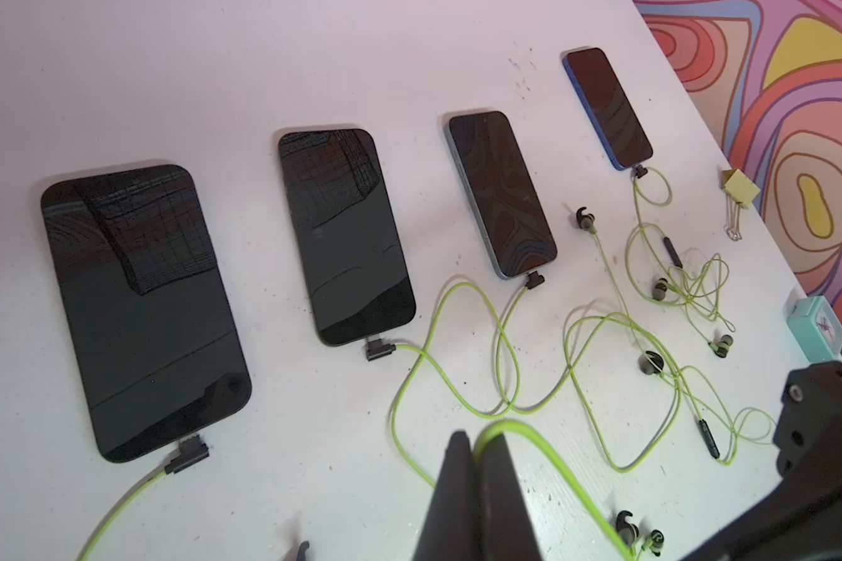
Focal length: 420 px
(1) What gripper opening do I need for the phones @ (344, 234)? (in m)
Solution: 0.071 metres
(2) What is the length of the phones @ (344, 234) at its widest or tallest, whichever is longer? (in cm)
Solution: 14.8 centimetres
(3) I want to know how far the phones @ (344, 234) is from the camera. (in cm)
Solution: 30.5 centimetres
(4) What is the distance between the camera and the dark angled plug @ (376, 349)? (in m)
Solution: 0.291 metres
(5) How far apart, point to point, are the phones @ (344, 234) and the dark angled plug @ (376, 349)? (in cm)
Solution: 8.0 centimetres
